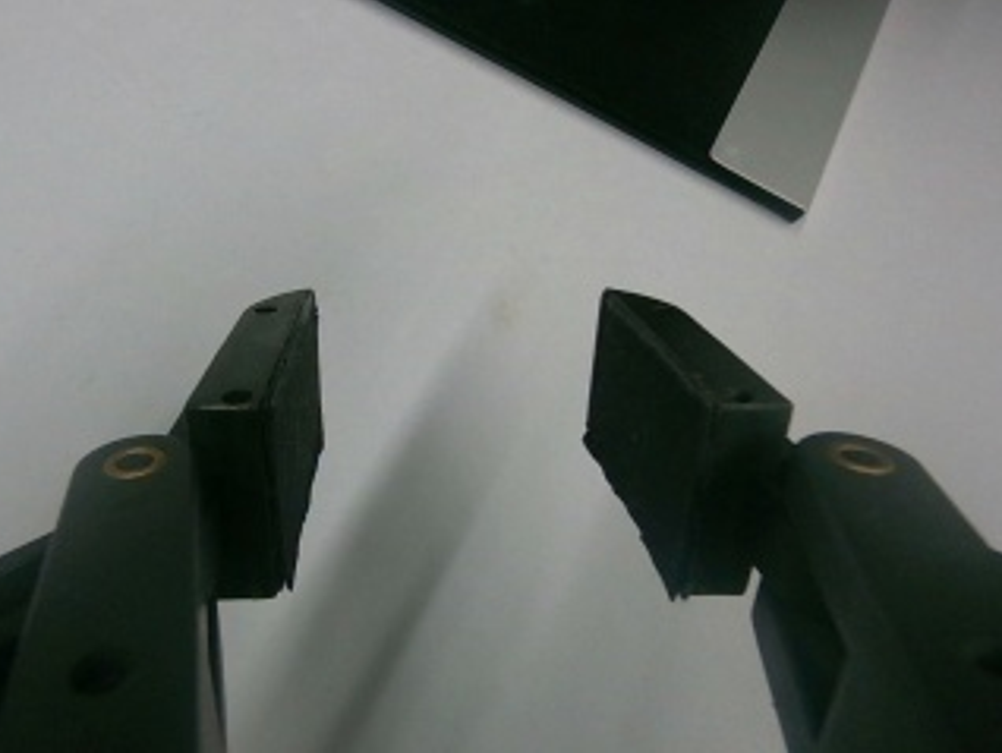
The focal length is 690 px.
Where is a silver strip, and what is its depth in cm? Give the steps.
Pixel: (786, 121)
Edge pixels: (754, 63), (846, 104)
Size in the image = sqrt((846 - 754)**2 + (104 - 63)**2) = 101 px
Actual size ~ 2.9 cm
Depth = focal length * actual size / size in the image = 690 * 2.9 / 101 = 19.8 cm
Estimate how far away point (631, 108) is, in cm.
18.4
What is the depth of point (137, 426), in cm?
13.7
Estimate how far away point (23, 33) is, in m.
0.17
